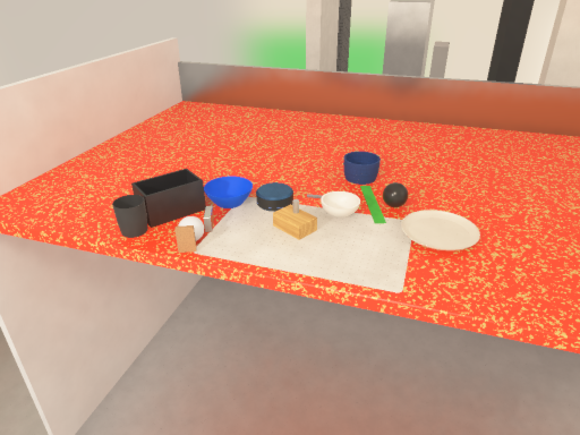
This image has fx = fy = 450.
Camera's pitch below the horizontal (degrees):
30 deg
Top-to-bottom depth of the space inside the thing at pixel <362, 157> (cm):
4.9 centimeters
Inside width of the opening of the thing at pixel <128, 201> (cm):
5.9 centimeters
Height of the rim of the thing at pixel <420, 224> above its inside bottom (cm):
1.0 centimeters
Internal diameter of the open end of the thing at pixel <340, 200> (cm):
7.8 centimeters
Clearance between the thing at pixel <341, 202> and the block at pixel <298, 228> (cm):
4.7 centimeters
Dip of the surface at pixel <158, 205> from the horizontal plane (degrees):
90 deg
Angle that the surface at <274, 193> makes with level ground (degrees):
2 deg
